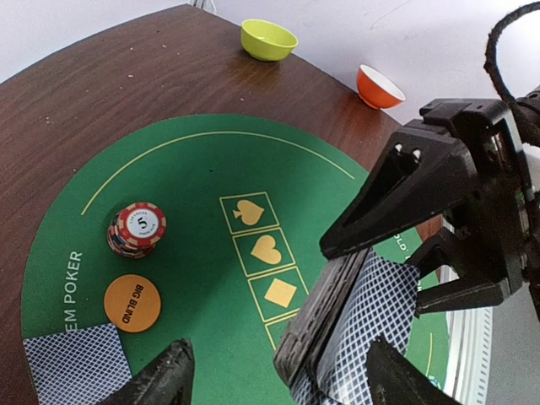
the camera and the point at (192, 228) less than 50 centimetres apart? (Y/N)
Y.
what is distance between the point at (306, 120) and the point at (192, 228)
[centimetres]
It comes to 26.1 centimetres.
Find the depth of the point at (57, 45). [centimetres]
31.2 centimetres from the camera.
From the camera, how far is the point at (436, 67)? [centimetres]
49.3 centimetres from the camera.
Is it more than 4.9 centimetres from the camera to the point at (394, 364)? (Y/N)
Y.
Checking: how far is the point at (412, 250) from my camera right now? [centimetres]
That's 36.5 centimetres.
